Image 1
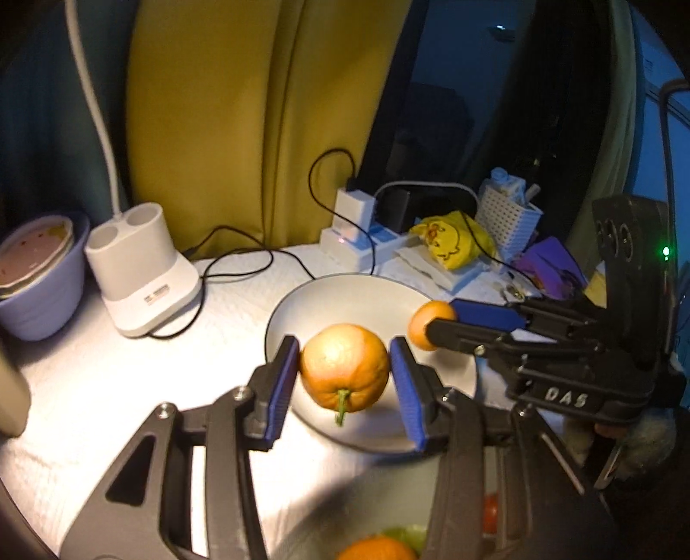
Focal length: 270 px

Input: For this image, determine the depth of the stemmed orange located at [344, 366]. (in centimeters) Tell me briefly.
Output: Looks like 10.1 cm.
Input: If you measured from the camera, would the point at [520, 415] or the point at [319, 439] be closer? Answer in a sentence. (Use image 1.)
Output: The closer one is the point at [520, 415].
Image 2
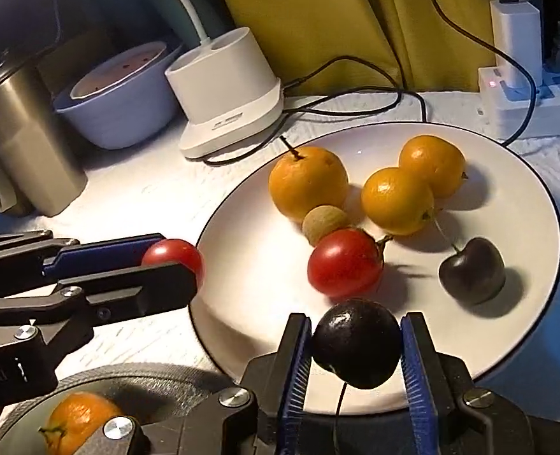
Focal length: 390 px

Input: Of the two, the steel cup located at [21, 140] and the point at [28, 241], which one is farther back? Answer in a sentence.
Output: The steel cup located at [21, 140] is more distant.
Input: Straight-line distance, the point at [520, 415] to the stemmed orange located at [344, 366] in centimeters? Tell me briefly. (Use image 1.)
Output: roughly 6.9 cm
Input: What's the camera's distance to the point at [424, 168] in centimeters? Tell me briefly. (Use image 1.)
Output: Roughly 51.6 cm.
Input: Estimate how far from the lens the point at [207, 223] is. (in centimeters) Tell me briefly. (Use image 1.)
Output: 26.8 cm, roughly.
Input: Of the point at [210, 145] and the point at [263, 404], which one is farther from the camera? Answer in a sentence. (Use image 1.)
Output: The point at [210, 145] is further.
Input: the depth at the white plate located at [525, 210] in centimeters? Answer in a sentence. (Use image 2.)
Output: I'd estimate 15.6 cm.
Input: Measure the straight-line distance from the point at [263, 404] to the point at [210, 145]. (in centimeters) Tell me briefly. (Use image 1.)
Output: 23.2 cm or so.
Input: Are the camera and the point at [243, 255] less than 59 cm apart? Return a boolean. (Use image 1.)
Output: true
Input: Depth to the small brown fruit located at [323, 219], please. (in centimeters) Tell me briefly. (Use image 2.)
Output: Estimated at 18.9 cm.
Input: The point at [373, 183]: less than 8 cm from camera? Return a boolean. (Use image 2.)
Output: false
